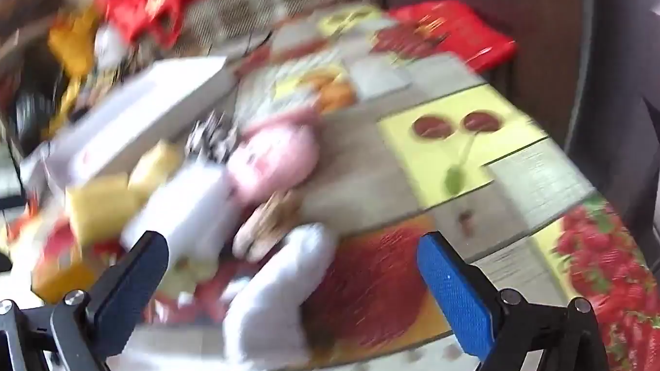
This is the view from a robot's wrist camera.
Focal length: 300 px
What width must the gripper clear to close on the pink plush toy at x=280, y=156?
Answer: Around 7.2 cm.
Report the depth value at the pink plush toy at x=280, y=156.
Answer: Around 21.8 cm.
